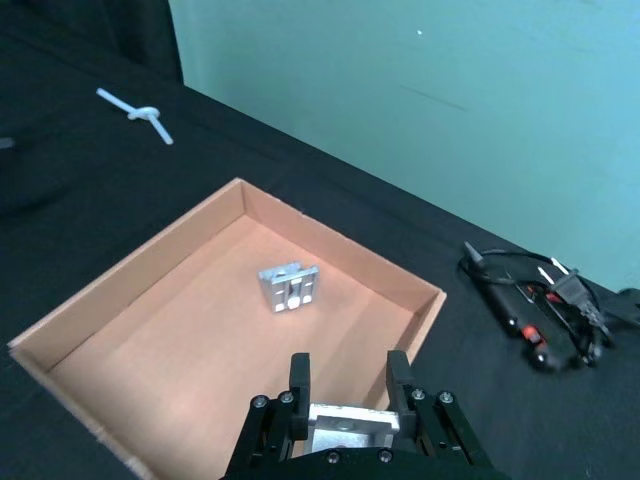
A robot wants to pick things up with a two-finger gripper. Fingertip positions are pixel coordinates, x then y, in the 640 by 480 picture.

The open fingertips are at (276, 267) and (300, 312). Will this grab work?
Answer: Yes

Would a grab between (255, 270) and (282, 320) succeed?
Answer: Yes

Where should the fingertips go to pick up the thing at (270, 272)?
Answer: [[263, 264], [316, 313]]

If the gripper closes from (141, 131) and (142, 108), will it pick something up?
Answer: Yes

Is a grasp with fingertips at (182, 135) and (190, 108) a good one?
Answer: No

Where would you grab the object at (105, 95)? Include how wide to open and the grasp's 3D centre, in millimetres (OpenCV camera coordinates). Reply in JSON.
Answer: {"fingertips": [[127, 129], [158, 107]], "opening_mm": 54, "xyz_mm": [-201, -141, 448]}

